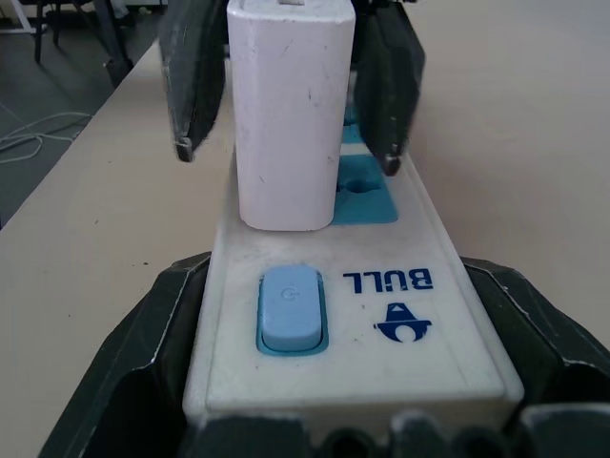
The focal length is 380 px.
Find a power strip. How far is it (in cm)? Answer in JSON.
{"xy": [347, 323], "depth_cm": 7.2}
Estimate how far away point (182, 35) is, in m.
0.083
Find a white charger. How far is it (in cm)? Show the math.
Pixel: (294, 114)
Edge pixels: (234, 115), (343, 115)
Span in the image = 343 - 234 = 109 px
Actual span: about 2.2 cm
Distance = focal length * actual span / span in the image = 380 * 2.2 / 109 = 7.7 cm
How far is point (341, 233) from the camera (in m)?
0.091
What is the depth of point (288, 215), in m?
0.088
